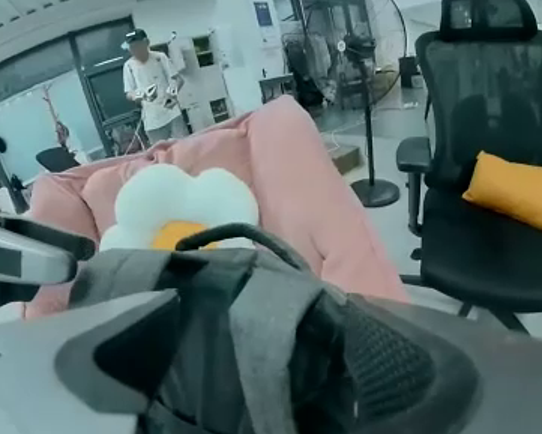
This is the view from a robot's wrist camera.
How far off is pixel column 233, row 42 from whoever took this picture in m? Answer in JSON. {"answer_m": 3.02}
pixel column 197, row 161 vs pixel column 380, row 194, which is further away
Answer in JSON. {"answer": "pixel column 380, row 194"}
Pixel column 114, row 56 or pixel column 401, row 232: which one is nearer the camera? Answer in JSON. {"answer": "pixel column 401, row 232"}
